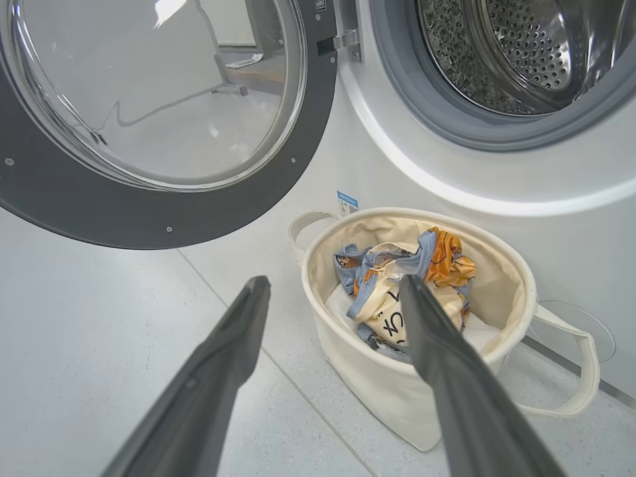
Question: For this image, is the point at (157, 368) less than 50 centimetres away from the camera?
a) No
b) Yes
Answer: a

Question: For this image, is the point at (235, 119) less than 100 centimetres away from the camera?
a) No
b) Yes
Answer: b

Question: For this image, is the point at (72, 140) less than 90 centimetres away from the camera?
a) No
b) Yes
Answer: b

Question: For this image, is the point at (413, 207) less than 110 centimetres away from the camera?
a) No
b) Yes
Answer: b

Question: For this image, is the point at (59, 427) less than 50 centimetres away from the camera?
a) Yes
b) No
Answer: b

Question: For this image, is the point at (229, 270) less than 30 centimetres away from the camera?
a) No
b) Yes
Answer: a

